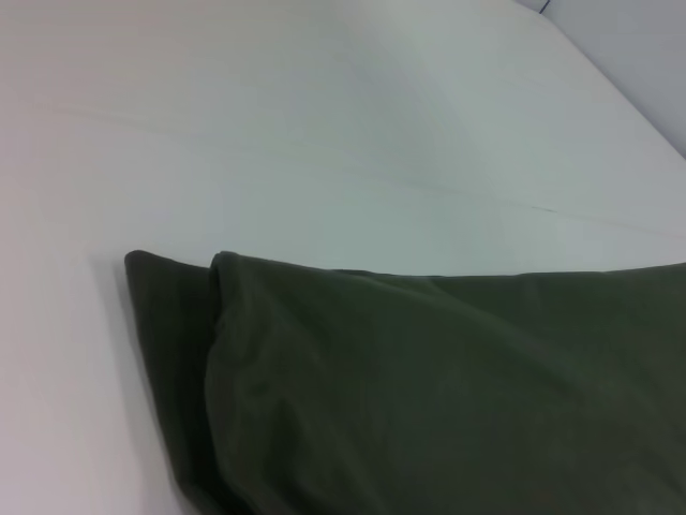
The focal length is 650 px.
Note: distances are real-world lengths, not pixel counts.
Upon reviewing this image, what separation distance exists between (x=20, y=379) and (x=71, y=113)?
0.566ft

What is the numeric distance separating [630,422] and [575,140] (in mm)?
446

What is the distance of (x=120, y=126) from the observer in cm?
36.7

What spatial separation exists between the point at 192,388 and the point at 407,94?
42.2 centimetres

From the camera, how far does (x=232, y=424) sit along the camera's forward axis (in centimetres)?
25.7

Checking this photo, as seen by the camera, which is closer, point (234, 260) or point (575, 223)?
point (234, 260)

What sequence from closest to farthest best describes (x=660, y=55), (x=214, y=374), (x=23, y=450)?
(x=23, y=450) → (x=214, y=374) → (x=660, y=55)

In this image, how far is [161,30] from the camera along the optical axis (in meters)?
0.466

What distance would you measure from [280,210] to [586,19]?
3.089 feet

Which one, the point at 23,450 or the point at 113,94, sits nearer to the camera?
the point at 23,450

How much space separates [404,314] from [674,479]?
0.189 meters

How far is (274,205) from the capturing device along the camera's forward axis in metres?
0.386

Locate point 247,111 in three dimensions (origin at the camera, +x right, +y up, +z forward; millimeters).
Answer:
(-61, 103, 447)

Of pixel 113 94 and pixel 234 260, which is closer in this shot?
pixel 234 260

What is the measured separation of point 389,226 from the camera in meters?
0.433

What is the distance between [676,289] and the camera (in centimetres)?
57.9

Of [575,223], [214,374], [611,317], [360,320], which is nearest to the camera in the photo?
[214,374]

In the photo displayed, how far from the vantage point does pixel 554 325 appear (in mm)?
443

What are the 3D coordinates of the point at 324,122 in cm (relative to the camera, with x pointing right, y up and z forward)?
(-0.9, 10.5, 49.1)

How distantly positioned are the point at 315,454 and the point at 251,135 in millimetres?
234

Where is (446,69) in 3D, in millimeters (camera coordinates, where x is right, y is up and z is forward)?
(121, 211, 719)

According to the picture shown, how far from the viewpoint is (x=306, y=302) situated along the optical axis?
1.050 feet

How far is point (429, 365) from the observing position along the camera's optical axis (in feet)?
1.142
